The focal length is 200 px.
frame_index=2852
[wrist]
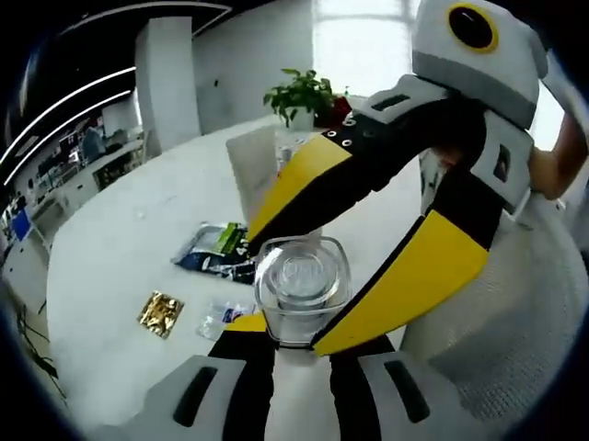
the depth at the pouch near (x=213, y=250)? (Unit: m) 0.295
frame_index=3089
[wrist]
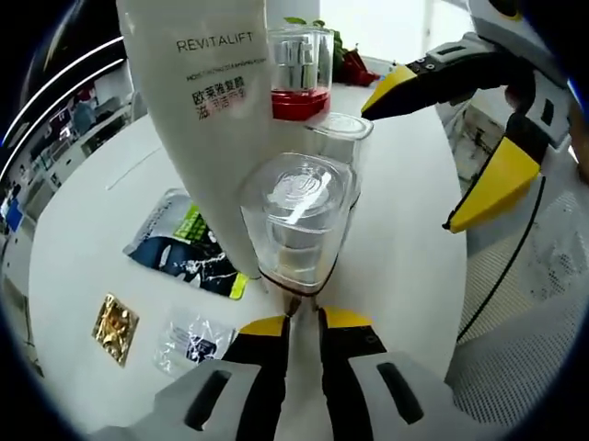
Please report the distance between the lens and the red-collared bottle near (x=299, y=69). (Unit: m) 0.073
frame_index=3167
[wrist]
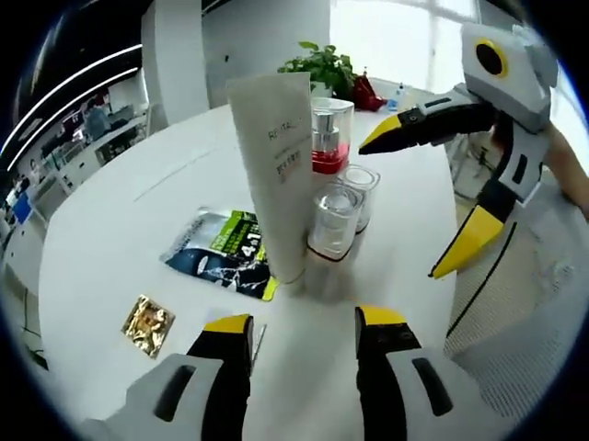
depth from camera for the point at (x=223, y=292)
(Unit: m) 0.192
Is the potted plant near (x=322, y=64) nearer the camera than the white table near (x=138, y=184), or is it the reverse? white table
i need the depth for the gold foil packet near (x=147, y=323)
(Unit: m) 0.150
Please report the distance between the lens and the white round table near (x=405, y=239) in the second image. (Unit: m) 0.184
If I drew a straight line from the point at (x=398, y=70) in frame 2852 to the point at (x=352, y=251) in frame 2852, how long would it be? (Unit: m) 2.350
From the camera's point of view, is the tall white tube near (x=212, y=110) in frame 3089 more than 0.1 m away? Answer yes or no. No
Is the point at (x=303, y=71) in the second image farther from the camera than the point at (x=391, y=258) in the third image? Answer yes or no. No
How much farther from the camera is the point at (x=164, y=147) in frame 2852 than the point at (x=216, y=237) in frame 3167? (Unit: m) 1.863
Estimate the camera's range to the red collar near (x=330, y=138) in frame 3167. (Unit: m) 0.127
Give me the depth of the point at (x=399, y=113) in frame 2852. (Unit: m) 0.065
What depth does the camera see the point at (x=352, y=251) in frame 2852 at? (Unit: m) 0.292
